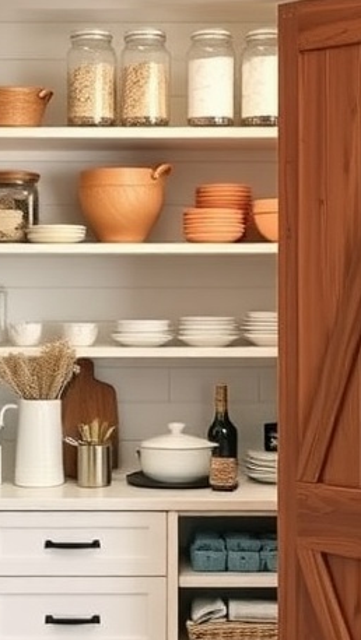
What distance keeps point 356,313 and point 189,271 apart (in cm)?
148

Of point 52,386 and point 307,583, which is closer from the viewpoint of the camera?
point 307,583

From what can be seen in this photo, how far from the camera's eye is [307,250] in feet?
10.9

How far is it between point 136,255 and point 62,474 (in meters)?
0.75

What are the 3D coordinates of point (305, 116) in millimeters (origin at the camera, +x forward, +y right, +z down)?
(3323, 290, -472)

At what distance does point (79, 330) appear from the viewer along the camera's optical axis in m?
4.33

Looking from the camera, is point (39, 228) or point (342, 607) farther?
point (39, 228)

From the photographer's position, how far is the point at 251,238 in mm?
4479

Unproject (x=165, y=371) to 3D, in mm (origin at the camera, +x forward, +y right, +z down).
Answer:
(4639, -48, 168)

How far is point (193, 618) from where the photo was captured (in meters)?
4.15

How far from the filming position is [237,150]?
4.56m

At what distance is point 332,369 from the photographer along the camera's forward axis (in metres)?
3.26

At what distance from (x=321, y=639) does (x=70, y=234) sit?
1.55 m

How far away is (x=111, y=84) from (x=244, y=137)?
16.8 inches

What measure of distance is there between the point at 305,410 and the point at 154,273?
1.42 metres

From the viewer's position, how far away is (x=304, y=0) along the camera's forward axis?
3.29 metres

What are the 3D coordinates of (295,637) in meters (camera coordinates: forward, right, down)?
(3.33, 0.28, 0.76)

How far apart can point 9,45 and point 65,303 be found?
85 centimetres

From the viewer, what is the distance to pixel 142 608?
411cm

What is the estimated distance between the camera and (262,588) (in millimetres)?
4375

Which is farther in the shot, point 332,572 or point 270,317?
point 270,317
